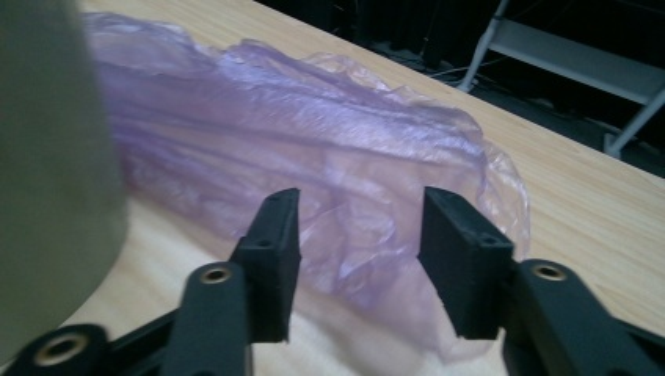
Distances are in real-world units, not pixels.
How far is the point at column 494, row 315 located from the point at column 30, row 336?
I'd say 0.188 m.
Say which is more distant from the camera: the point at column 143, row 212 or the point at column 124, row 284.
The point at column 143, row 212, I'd say.
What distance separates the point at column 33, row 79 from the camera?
About 0.116 m from the camera.
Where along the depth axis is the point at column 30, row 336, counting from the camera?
I'd say 0.149 m.
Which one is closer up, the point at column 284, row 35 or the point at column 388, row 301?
The point at column 388, row 301 is the nearer one.
